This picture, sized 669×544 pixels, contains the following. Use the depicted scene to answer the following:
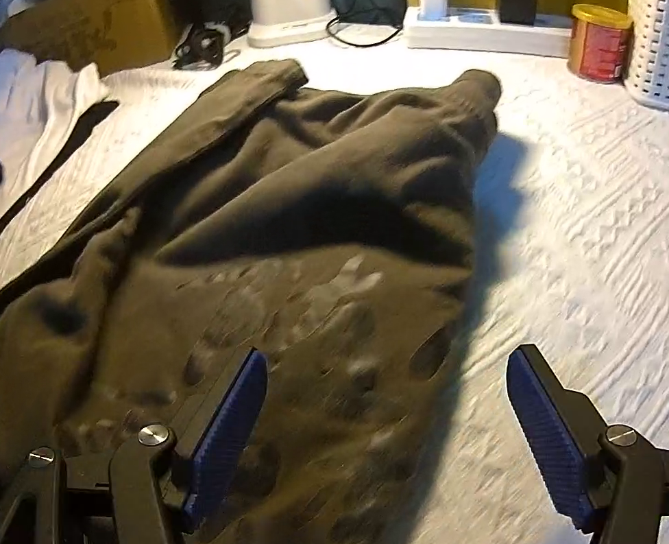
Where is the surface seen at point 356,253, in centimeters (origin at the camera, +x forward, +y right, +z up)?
(18.3, 1.0, 0.8)

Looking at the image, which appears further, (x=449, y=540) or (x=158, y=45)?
(x=158, y=45)

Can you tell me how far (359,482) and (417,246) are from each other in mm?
100

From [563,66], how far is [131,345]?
396mm

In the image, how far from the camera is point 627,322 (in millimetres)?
148

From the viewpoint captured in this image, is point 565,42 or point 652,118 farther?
point 565,42

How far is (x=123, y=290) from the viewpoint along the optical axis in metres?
0.187

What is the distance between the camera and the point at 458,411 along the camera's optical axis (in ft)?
0.466

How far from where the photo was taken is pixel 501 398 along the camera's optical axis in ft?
0.465

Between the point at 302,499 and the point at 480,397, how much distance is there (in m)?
0.073

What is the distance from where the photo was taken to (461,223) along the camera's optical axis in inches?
7.00

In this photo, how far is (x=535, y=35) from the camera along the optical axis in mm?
319

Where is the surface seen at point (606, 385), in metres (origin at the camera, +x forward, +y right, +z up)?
(0.134, 0.102, -0.046)

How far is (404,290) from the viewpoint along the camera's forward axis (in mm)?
169

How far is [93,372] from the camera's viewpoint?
0.156 meters

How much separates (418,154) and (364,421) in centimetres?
11.4

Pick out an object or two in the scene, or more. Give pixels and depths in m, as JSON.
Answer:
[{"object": "white bedspread", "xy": [665, 236], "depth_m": 0.171}]

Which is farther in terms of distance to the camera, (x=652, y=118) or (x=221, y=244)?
(x=652, y=118)
